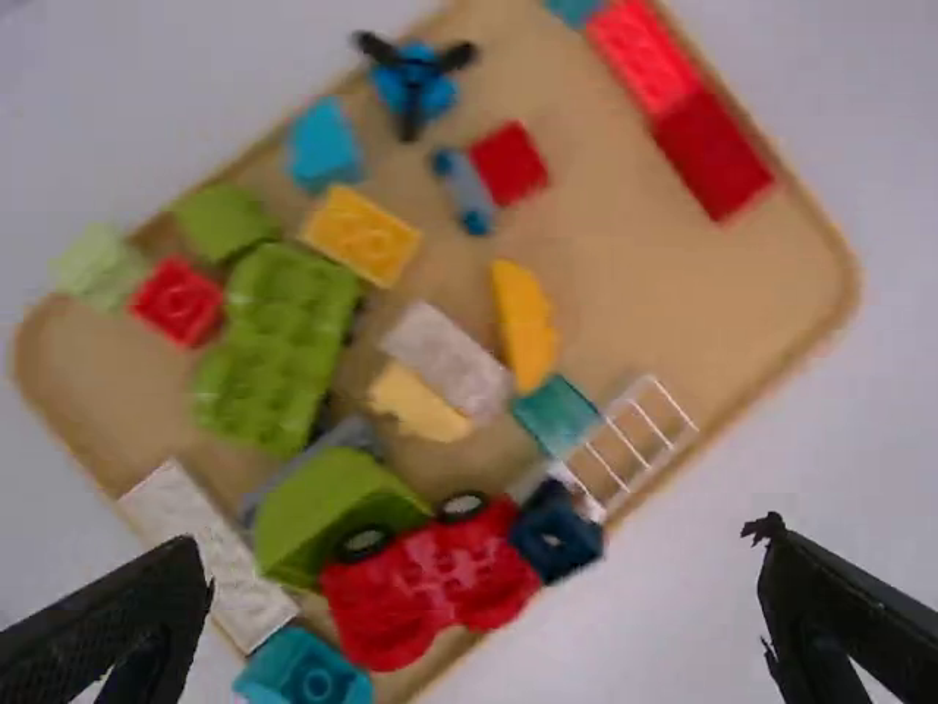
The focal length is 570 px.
The red block at (181, 301) has a width of 35 millimeters.
The longest measurement of the yellow block at (349, 228) is around 49 millimeters.
Checking the red block at (181, 301) against the tray, the one with less depth is the red block.
To fit around the yellow block at (349, 228), the fingers should spread 31 millimeters.
